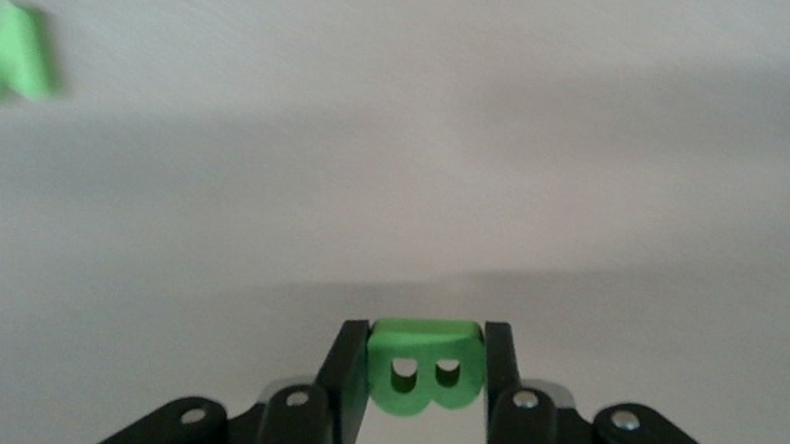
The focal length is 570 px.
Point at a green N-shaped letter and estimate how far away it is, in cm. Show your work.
Pixel: (19, 67)
Edges: (20, 8), (20, 93)
Apparent span = 93 - 8 = 85 px
Physical span ≈ 2.9 cm
Depth = focal length × physical span / apparent span = 570 × 2.9 / 85 = 19.4 cm
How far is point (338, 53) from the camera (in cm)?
19.6
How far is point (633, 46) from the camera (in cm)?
19.3
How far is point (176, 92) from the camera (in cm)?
20.1
